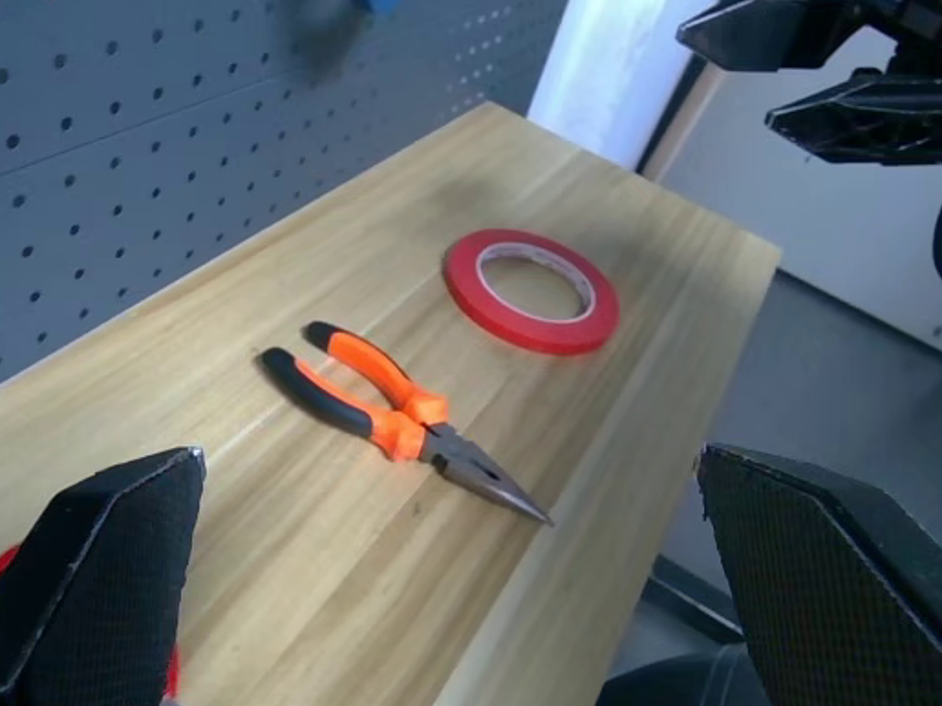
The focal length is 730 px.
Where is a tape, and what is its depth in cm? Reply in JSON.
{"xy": [575, 335], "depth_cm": 43.1}
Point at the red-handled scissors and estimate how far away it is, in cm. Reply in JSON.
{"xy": [412, 430], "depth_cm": 34.0}
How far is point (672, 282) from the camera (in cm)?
51.4
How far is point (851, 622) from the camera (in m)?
0.070
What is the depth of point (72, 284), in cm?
33.0
